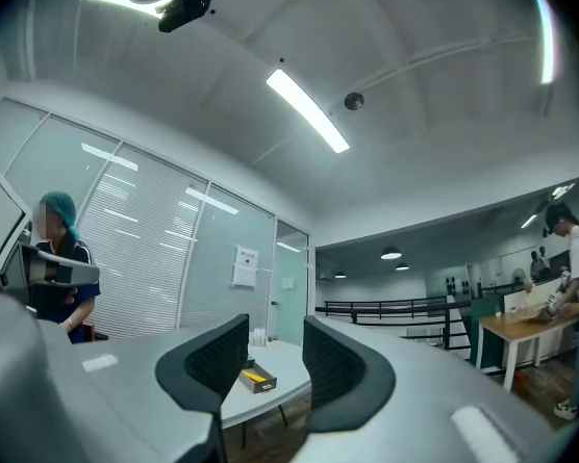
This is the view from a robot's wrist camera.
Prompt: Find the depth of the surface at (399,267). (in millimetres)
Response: That's 5335 millimetres.

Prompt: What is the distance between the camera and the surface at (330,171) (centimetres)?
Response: The camera is 289.1 centimetres from the surface at (330,171).

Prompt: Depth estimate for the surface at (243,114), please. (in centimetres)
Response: 196.4 centimetres from the camera.

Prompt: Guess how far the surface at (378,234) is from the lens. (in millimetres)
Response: Depth: 2312 millimetres.

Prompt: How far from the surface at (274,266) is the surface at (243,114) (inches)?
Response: roughly 88.8 inches

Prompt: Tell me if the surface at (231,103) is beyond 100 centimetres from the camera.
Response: yep

